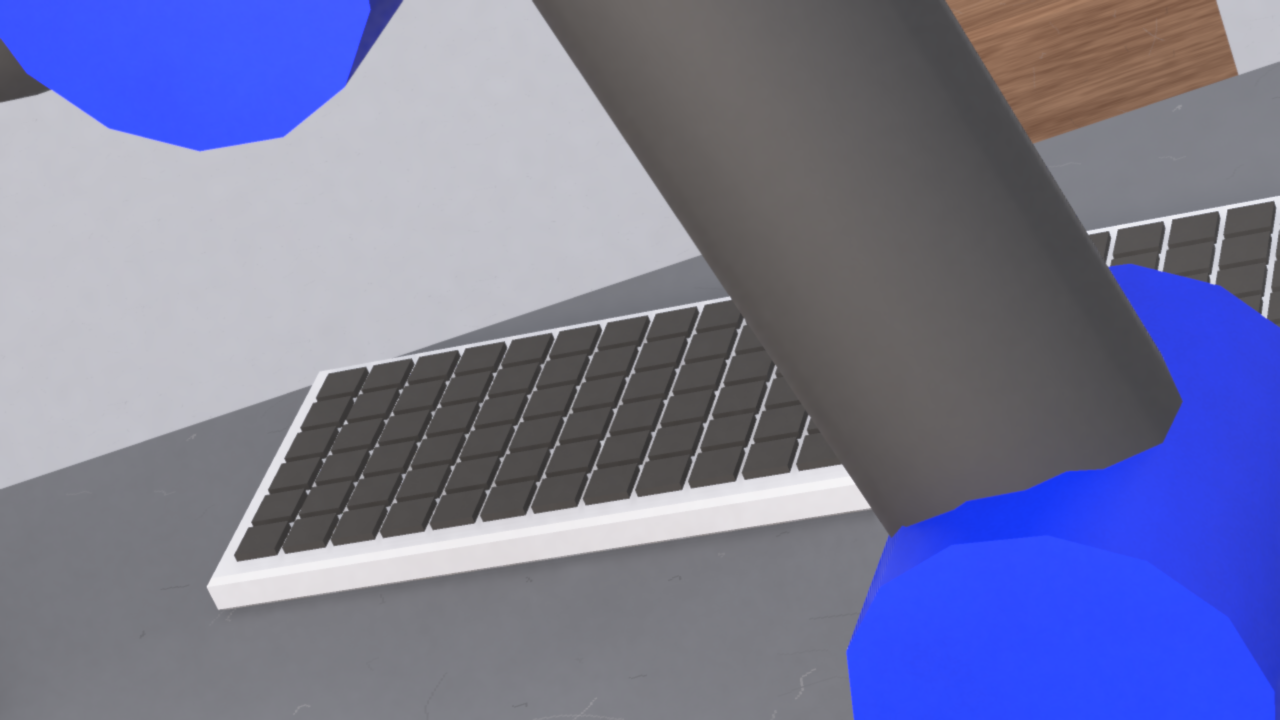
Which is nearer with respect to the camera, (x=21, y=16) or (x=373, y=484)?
(x=21, y=16)

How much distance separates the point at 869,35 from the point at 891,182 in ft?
0.09

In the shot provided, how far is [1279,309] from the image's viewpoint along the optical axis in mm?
1079

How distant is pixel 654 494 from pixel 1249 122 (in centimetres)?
26.8

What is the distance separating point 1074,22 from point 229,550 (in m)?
0.83

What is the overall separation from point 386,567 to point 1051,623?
1.740 ft

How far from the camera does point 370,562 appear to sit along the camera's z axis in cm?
115.5

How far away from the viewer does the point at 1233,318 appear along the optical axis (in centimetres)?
70.1

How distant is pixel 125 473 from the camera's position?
129.5 centimetres

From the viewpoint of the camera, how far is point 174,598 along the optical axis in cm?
120.4

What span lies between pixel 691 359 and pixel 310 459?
0.474 ft

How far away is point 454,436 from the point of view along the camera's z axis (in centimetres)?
119.5

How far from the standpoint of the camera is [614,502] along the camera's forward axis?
3.698ft

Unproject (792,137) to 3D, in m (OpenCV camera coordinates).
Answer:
(0.028, -0.041, 0.621)

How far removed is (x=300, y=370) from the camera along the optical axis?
3013 mm

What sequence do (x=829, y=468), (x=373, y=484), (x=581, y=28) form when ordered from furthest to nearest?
(x=373, y=484), (x=829, y=468), (x=581, y=28)

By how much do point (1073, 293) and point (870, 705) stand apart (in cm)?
9.3

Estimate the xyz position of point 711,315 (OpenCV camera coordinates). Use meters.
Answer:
(0.025, -0.016, 1.203)

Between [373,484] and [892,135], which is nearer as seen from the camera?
[892,135]

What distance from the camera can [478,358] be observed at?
1.24 metres

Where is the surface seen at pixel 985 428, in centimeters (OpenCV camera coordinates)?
(6.6, 1.3, 64.7)

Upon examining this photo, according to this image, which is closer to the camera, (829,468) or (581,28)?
(581,28)

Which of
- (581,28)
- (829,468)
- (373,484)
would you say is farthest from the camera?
(373,484)
